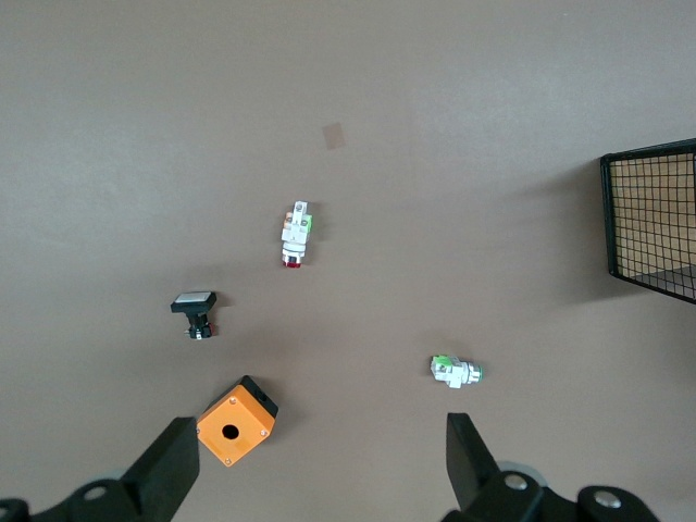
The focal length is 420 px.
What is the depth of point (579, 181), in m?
0.531
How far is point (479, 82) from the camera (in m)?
0.510
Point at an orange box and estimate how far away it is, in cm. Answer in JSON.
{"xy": [237, 421], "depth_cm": 52.7}
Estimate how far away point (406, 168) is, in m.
0.530
